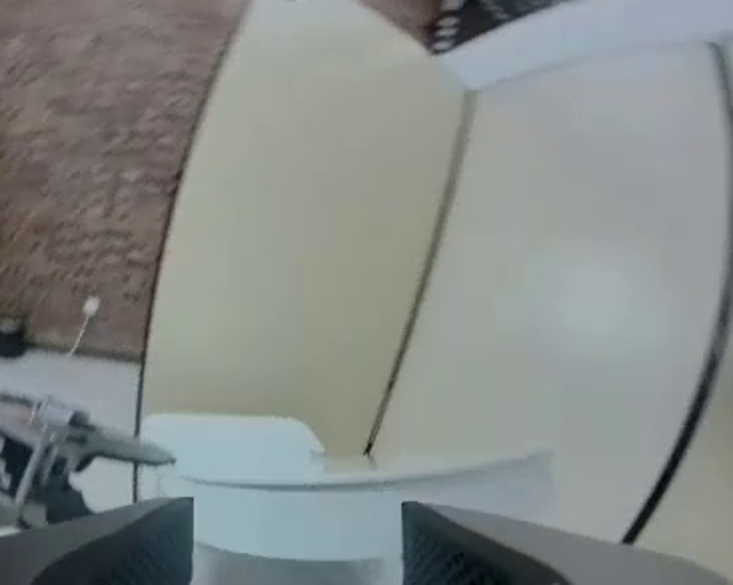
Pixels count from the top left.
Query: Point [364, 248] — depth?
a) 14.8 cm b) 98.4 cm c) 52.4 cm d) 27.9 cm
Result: b
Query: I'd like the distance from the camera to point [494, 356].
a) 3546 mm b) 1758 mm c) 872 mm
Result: c
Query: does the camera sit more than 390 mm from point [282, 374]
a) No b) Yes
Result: b
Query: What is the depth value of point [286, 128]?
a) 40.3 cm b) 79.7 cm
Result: b
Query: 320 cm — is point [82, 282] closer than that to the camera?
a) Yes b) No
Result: a
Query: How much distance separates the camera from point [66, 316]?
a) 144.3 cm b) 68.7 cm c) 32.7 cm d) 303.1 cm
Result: a
